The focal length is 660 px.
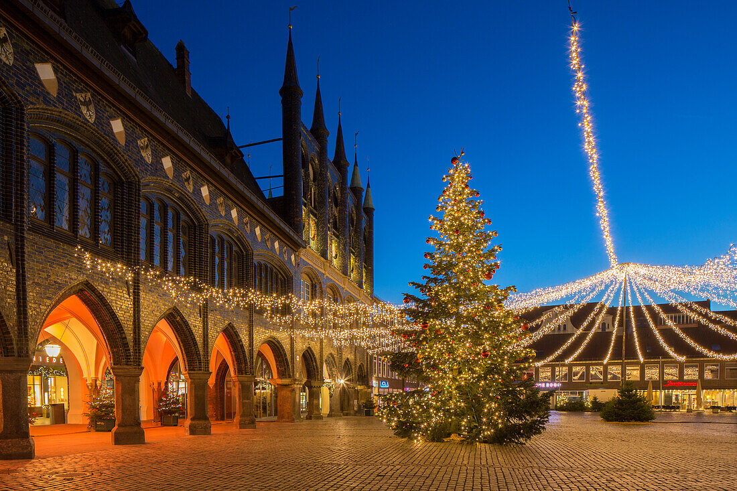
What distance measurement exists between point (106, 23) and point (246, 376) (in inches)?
524

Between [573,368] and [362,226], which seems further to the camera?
[573,368]

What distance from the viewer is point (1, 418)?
41.1 feet

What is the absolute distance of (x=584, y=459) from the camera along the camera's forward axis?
43.7 feet

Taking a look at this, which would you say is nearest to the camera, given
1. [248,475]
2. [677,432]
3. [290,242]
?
[248,475]

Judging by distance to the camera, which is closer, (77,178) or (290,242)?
(77,178)

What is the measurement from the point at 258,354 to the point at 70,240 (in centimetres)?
1831

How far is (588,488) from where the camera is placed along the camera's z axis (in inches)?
374

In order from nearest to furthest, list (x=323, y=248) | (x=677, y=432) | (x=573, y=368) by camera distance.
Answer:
(x=677, y=432)
(x=323, y=248)
(x=573, y=368)

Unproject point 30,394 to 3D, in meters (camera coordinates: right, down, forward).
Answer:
(-13.80, 6.10, 26.97)

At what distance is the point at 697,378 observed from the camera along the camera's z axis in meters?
57.9

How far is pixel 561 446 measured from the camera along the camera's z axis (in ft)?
53.9

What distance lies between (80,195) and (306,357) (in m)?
21.1

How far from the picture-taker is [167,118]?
1883 cm

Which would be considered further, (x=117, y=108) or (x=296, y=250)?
(x=296, y=250)

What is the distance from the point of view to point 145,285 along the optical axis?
18125mm

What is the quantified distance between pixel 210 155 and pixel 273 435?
31.1 feet

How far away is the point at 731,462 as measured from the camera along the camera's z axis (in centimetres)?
1279

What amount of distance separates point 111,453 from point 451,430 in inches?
339

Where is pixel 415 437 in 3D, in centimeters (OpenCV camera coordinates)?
(125, 518, 1780)

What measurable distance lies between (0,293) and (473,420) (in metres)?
11.4

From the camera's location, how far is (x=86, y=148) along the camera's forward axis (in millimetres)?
15852

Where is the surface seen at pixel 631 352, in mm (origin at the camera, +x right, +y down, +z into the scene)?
(23949, 9762, 60156)
